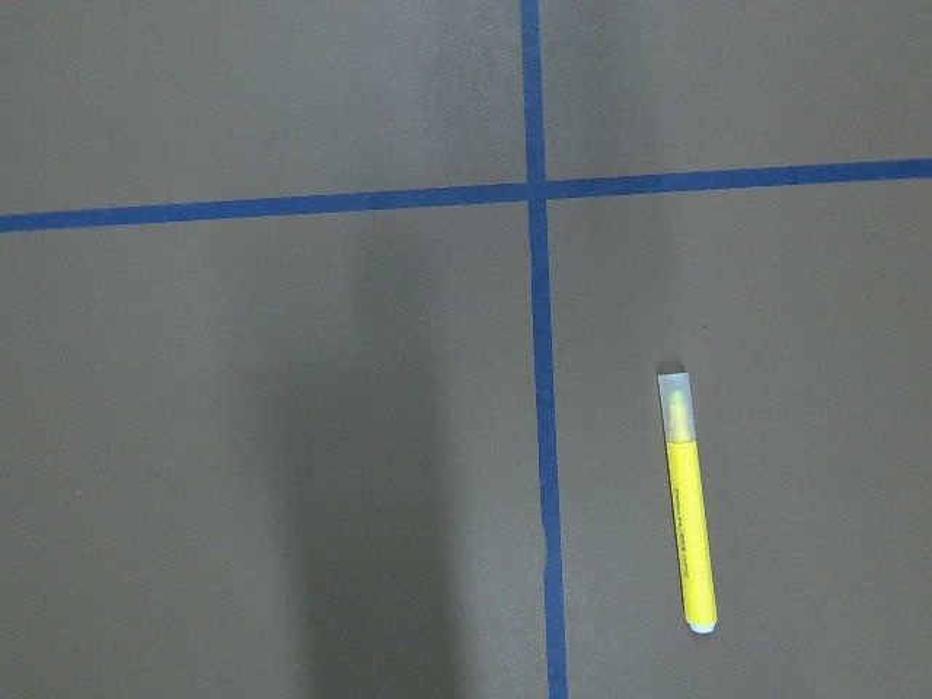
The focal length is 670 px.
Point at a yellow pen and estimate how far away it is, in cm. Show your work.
Location: (689, 506)
Opposite edges: (672, 373), (703, 634)
Size in pixels = √((703 - 672)² + (634 - 373)²) = 263 px
Actual size ≈ 13.7 cm
Depth = focal length × actual size / size in pixels = 670 × 13.7 / 263 = 34.9 cm
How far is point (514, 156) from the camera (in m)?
0.370
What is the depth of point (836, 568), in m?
0.357
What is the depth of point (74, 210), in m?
0.387
